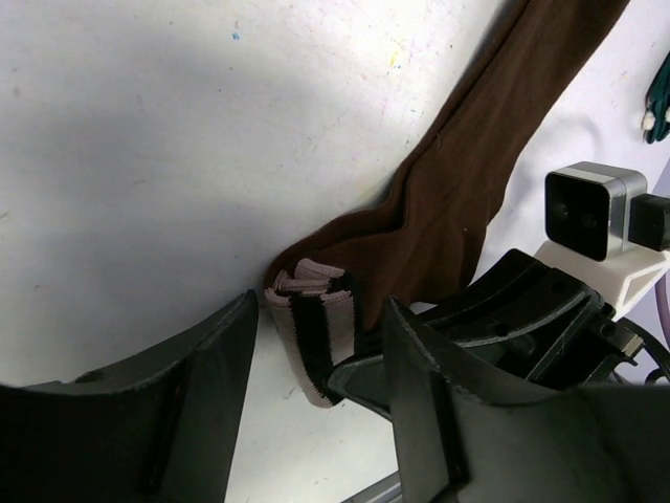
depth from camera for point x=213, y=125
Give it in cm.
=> about 11.8 cm
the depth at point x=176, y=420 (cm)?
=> about 7.7 cm
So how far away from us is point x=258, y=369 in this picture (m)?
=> about 0.170 m
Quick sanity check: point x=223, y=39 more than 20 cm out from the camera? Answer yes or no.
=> no
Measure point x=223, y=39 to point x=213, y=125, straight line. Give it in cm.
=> about 2.3 cm
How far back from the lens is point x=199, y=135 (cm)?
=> about 11.6 cm
